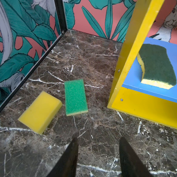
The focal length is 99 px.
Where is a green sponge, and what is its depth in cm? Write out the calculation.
Location: (76, 96)
Opposite edges: (72, 80), (77, 114)
Size in the image = √((77 − 72)² + (114 − 80)²) = 34 px
Actual size ≈ 11.5 cm
Depth = focal length × actual size / size in the image = 99 × 11.5 / 34 = 33.5 cm
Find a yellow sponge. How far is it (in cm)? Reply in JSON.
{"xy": [40, 111], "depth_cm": 28.6}
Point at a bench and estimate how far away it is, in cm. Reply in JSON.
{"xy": [97, 46], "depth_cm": 51.1}
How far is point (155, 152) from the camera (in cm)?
28.4
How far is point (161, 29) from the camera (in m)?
0.478
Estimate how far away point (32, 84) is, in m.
0.365
